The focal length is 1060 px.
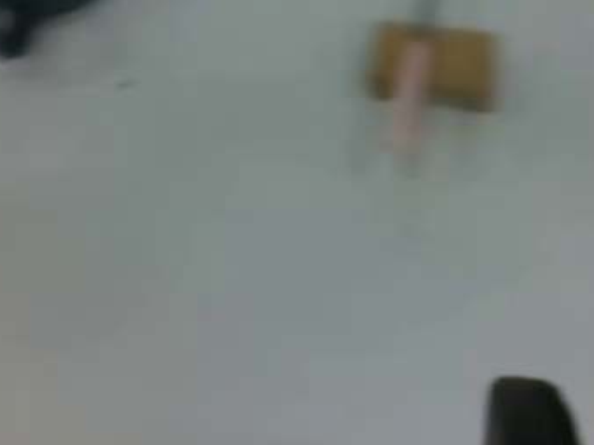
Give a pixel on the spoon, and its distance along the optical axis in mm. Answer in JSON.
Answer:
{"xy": [418, 75], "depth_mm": 501}

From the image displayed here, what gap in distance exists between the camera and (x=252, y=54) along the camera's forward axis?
1.828 feet

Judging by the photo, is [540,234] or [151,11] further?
[151,11]

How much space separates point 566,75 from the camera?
53.0 cm

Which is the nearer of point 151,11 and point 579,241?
point 579,241

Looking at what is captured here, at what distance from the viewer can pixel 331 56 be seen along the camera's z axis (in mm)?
551

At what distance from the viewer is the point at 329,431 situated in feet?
1.587

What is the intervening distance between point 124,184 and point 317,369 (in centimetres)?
13.8

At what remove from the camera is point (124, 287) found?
520 mm

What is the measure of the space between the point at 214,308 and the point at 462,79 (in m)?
0.161

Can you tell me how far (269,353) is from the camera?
1.640 feet

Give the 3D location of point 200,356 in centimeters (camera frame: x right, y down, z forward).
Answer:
(-4.6, 6.3, 50.4)

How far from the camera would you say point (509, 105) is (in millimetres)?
528

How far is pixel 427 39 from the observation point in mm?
513

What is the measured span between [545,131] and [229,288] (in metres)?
0.173

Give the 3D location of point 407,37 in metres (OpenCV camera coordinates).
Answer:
(0.054, -0.091, 0.515)

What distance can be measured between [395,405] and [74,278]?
6.64 inches
